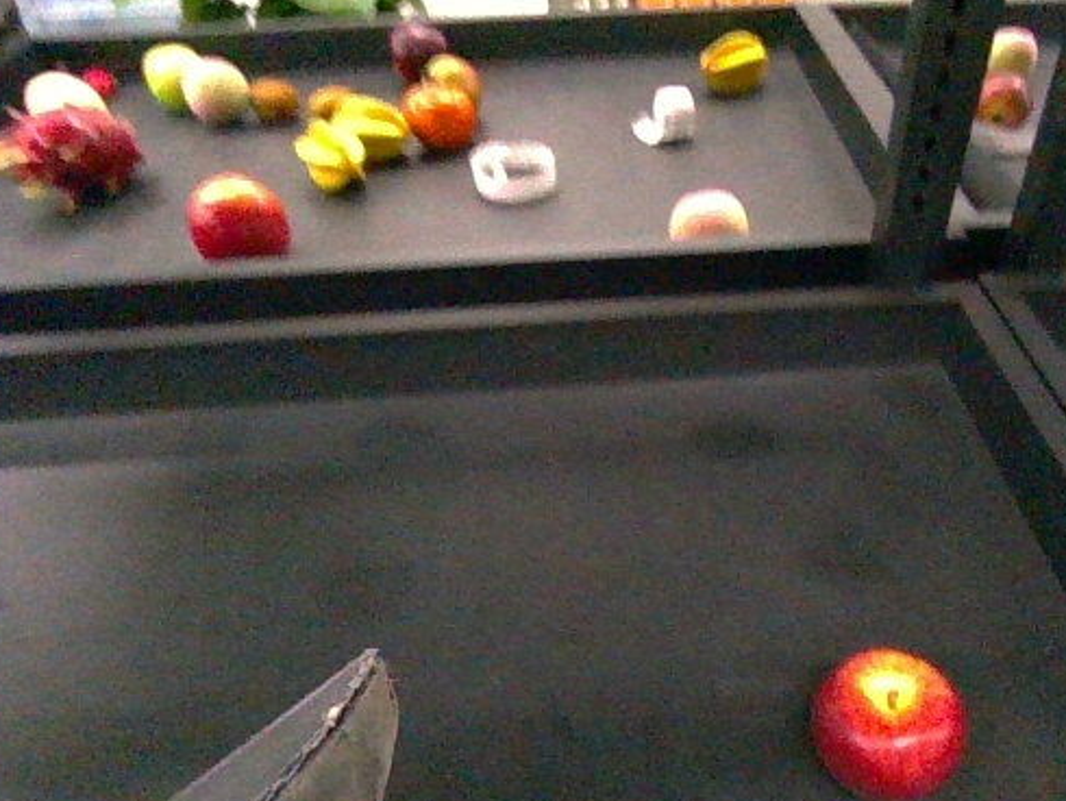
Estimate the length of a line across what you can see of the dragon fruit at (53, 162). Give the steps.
True span: about 10.8 cm
Endpoints: (41, 193), (77, 107)
Span in pixels = sqrt((77 - 41)^2 + (193 - 107)^2) = 93 px
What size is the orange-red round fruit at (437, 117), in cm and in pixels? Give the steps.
True span: about 8.9 cm
Endpoints: (404, 112), (477, 124)
Span in pixels = sqrt((477 - 404)^2 + (124 - 112)^2) = 74 px
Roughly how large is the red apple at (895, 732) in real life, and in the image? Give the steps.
True span: about 7.7 cm
Endpoints: (834, 671), (943, 780)
Span in pixels = sqrt((943 - 834)^2 + (780 - 671)^2) = 154 px
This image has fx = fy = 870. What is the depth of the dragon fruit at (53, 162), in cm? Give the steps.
Distance = focal length * true span / span in pixels = 870 * 10.8 / 93 = 101.0 cm
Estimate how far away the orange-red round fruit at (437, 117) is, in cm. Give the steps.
Distance = focal length * true span / span in pixels = 870 * 8.9 / 74 = 104.6 cm
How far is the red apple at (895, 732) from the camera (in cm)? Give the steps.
Distance = focal length * true span / span in pixels = 870 * 7.7 / 154 = 43.5 cm
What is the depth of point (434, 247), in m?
0.91
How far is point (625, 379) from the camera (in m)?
0.74
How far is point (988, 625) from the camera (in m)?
0.56
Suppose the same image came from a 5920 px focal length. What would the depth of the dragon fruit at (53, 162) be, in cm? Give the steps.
Distance = focal length * true span / span in pixels = 5920 * 10.8 / 93 = 687.5 cm
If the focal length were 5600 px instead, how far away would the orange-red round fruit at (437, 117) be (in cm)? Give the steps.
Distance = focal length * true span / span in pixels = 5600 * 8.9 / 74 = 673.5 cm
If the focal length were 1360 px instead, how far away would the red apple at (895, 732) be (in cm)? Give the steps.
Distance = focal length * true span / span in pixels = 1360 * 7.7 / 154 = 68.0 cm
